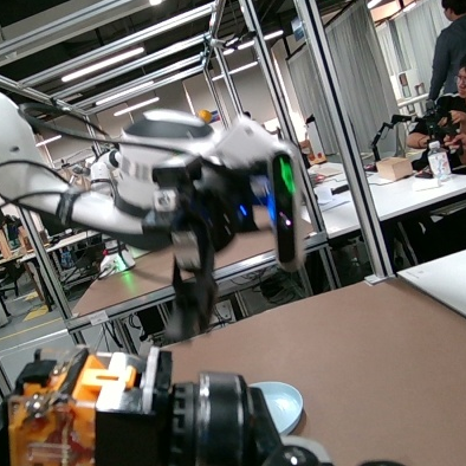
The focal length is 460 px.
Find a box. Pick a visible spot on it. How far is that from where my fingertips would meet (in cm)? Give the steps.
Where the fingertips would meet: at (139, 407), depth ≈ 16.4 cm
Box: at (392, 168), depth ≈ 259.6 cm
Forward = object depth - fingertip depth = 259.6 - 16.4 = 243.2 cm
Right of the fingertips ≈ 127.8 cm
Down from the fingertips ≈ -47.2 cm
Distance = √(forward² + right² + down²) = √(243.2² + 127.8² + (-47.2)²) = 278.8 cm
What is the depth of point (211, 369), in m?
1.130
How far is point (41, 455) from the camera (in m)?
0.124
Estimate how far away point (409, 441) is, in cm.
68.6
